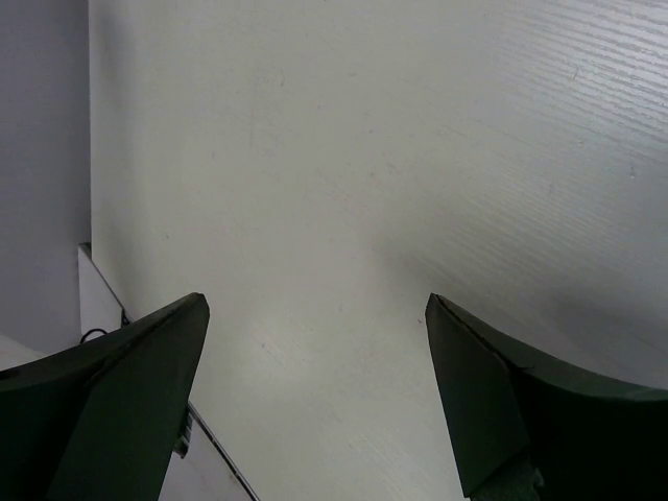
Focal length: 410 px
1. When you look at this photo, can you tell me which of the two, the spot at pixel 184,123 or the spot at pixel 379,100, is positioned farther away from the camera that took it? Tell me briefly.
the spot at pixel 184,123
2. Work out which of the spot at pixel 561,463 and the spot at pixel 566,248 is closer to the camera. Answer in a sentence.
The spot at pixel 561,463 is closest.
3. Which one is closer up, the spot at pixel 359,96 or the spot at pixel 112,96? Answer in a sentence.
The spot at pixel 359,96 is in front.
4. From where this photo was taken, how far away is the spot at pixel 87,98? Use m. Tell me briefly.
Estimated at 0.620 m.
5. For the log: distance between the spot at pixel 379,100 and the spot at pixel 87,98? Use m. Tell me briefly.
Roughly 0.564 m.
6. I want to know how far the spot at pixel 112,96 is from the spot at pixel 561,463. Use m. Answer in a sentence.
My estimate is 0.622 m.
